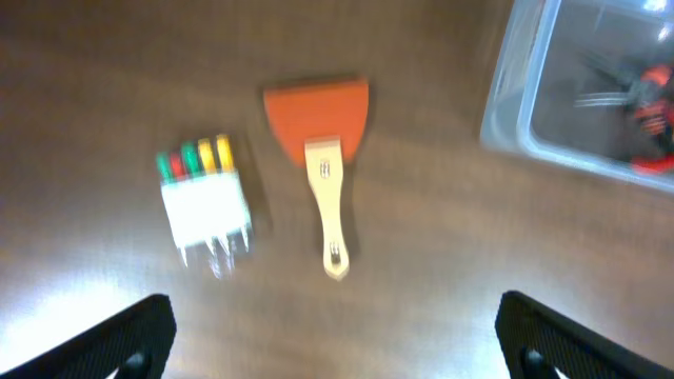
Current distance from fingertips to the orange scraper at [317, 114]?
Answer:
0.250 meters in a straight line.
How deep is the wooden handle relative to the fingertips, in the gripper's pointing direction?
Answer:
Around 0.233 meters to go.
Left or right of the claw is the wooden handle?
Answer:
Left, no doubt.
